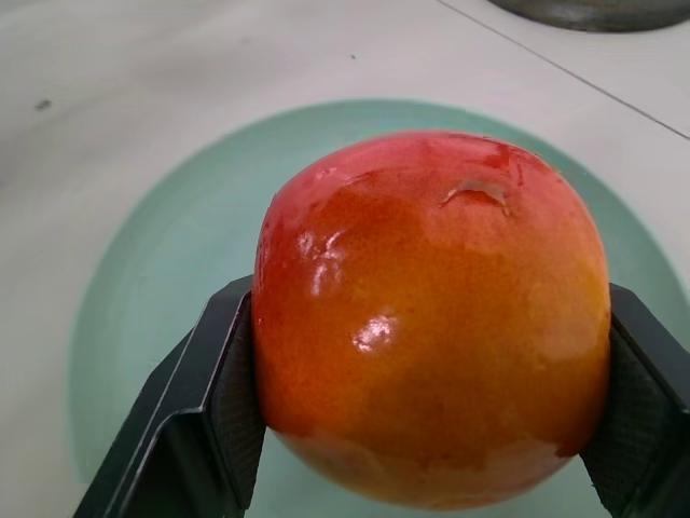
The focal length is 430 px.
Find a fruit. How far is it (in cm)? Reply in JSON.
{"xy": [432, 307], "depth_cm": 6.0}
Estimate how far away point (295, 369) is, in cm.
6.6
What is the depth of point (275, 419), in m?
0.071
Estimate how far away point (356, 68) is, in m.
0.245
